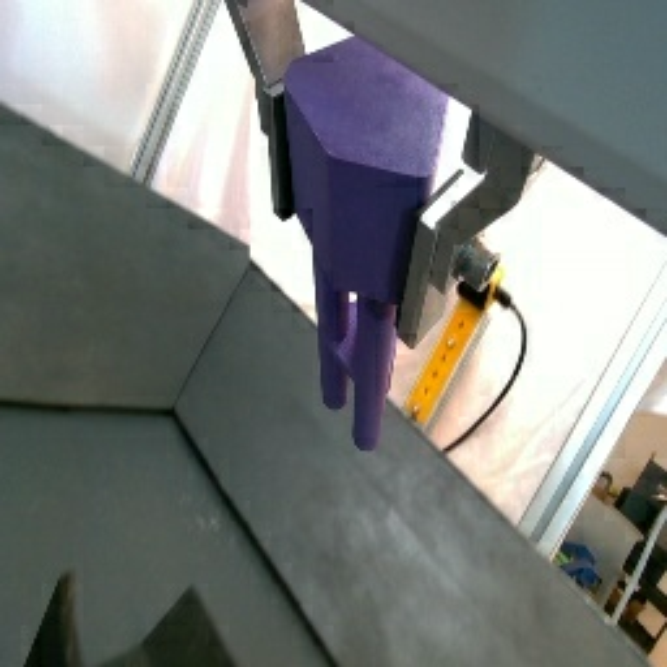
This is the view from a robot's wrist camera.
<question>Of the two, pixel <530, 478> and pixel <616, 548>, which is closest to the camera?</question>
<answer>Pixel <530, 478>.</answer>
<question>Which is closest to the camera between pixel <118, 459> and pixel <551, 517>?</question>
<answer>The closer one is pixel <118, 459>.</answer>
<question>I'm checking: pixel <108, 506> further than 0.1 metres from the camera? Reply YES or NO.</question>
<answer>YES.</answer>
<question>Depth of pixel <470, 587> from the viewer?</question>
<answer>It's 0.387 metres away.</answer>
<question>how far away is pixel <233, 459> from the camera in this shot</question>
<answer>Its depth is about 0.459 metres.</answer>
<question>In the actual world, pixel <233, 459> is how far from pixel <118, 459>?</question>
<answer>Around 0.118 metres.</answer>
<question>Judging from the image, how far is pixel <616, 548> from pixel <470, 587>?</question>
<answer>It comes to 2.484 metres.</answer>
